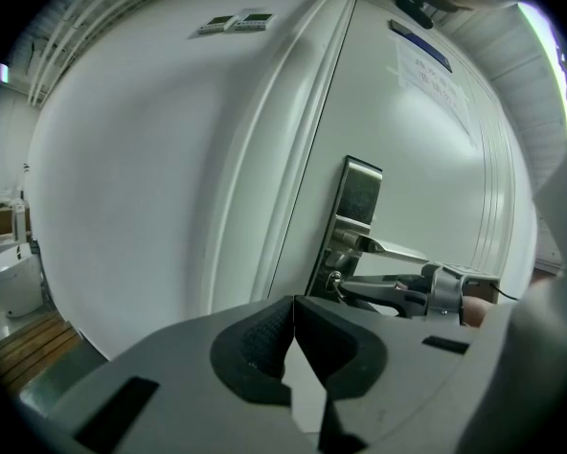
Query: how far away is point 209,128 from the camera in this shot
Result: 20.0 centimeters.
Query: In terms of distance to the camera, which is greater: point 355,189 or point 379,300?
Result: Point 355,189.
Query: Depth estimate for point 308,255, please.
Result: 22.6 centimeters.
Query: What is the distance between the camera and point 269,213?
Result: 21.1 centimeters.
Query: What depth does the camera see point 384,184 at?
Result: 21.3 centimeters.
